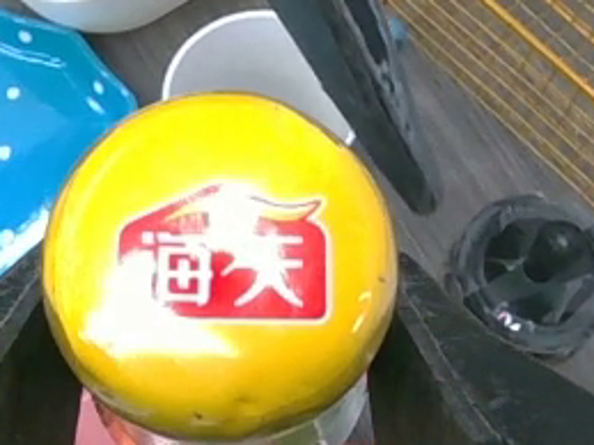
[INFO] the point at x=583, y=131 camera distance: 0.514 m
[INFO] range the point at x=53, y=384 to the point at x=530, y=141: 0.429 m
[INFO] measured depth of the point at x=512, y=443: 0.077 m
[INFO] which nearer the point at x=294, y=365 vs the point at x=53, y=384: the point at x=294, y=365
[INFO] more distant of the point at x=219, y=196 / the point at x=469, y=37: the point at x=469, y=37
